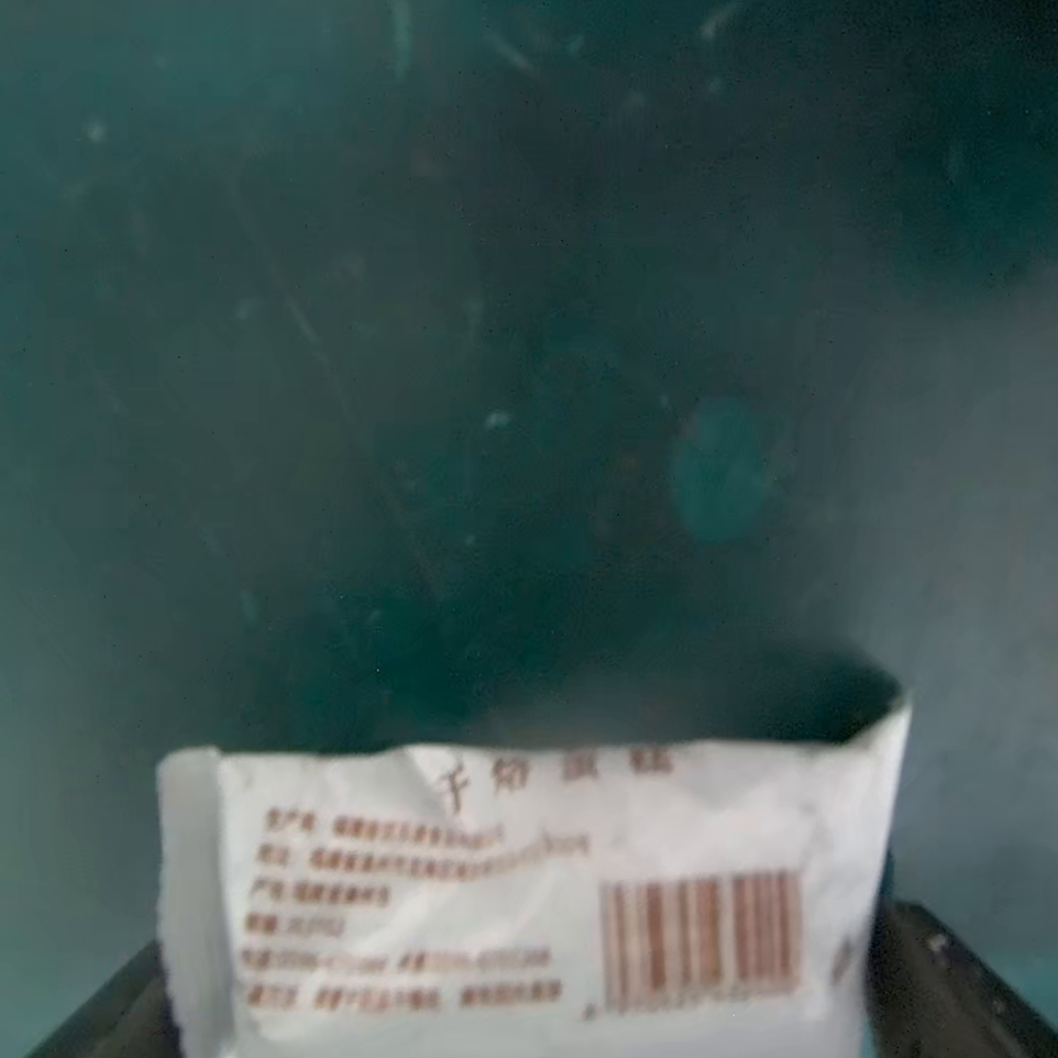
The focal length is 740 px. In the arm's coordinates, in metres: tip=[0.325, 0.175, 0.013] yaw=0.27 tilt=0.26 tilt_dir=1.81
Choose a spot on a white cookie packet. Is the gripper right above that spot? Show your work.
White cookie packet: at (525, 924)
Going straight down, the gripper lands at: (531, 964)
Offset right in the picture ≈ -0.001 m
Offset up in the picture ≈ 0.014 m
Picture right, in the arm's axes = (cos(yaw), sin(yaw)) = (cos(0.27), sin(0.27)) = (0.964, 0.267)
Picture up, in the arm's axes = (-sin(yaw), cos(yaw)) = (-0.267, 0.964)
Move = offset right × picture right + offset up × picture up = -0.001 × (0.964, 0.267) + 0.014 × (-0.267, 0.964) = (-0.005, 0.013) m
Target = tip + move = (0.325, 0.175) + (-0.005, 0.013) = (0.320, 0.188) m
Length of the move = √((-0.005)² + 0.013²) = 0.014 m
Lined up (within 0.02 m)? 0.014 < 0.02, so yes
